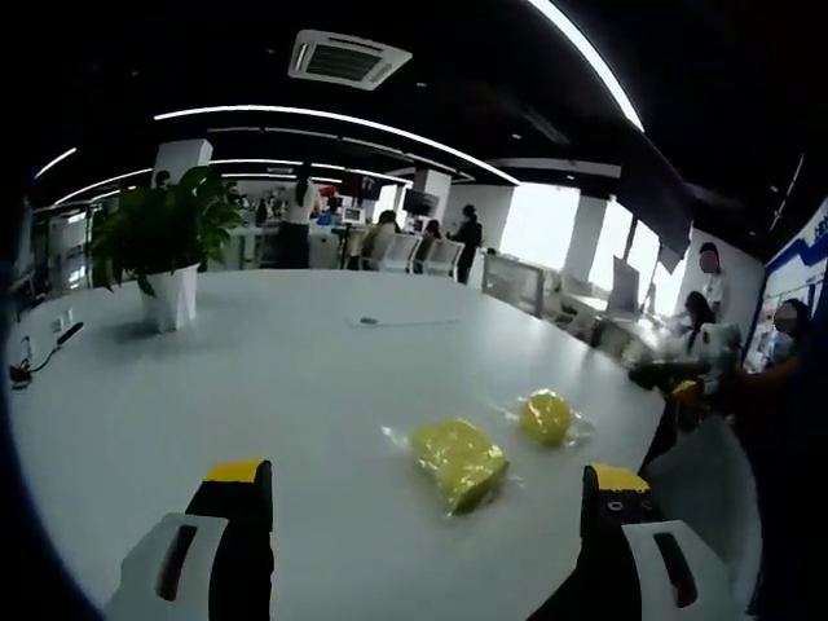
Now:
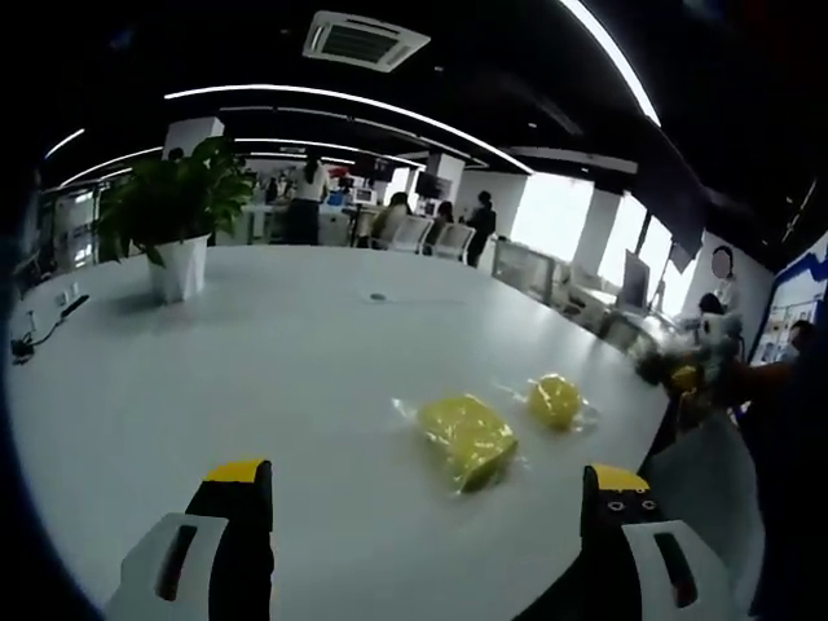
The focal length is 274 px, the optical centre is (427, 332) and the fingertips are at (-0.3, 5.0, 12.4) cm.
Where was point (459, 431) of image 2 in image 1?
[450, 455]
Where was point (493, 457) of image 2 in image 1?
[483, 479]
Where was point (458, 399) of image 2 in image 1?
[449, 423]
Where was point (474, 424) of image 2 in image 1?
[464, 448]
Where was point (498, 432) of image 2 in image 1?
[488, 454]
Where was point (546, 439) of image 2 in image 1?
[539, 455]
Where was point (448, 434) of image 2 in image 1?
[436, 459]
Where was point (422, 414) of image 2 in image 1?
[414, 440]
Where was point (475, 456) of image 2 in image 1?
[464, 479]
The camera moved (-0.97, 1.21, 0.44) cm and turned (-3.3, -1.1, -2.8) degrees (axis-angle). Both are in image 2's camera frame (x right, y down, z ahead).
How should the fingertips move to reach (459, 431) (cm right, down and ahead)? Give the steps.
Match in image 1: (450, 455)
Lens distortion: too large to triangulate
Estimated depth ≈ 25.1 cm
Right of the camera ≈ 3.1 cm
Down from the camera ≈ 9.5 cm
Offset = (right, down, depth) - fingertips = (3.1, 9.5, 25.1) - (-0.3, 5.0, 12.4) = (3.4, 4.5, 12.7) cm
Between the fingers? no
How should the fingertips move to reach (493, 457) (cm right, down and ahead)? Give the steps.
Match in image 1: (483, 479)
Lens distortion: large, but it has little effect on this depth
With the camera's turn undone = (483, 479) rotated by (3.3, 1.1, 2.8) degrees = (480, 462)
Shift in x = 480 - 493 = -13 px
Pixels from centre = 480 - 427 = 53 px
Depth = (focal length × move right - pixels from centre × move ahead) / shift = (274 × (-0.97) - 53 × 0.44) / (-13) = (-265.78 - 23.32) / (-13) = -289.1 / (-13) = 22.2 cm
Right of the camera ≈ 5.9 cm
Down from the camera ≈ 11.1 cm
Offset = (right, down, depth) - fingertips = (5.9, 11.1, 22.2) - (-0.3, 5.0, 12.4) = (6.2, 6.1, 9.8) cm
Between the fingers? no
